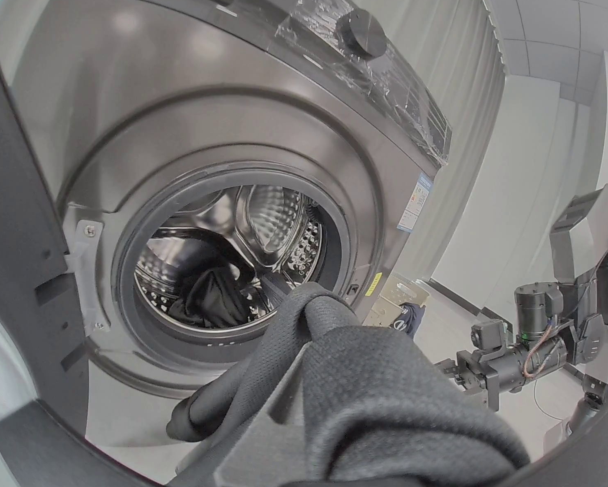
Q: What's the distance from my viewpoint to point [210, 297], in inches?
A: 16.8in.
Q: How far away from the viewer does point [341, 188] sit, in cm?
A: Estimated at 26.8cm.
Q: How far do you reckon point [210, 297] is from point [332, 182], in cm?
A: The distance is about 34.2cm.
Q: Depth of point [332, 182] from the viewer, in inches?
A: Close to 10.1in.
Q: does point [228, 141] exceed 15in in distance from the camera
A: No
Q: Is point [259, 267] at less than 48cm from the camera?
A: No
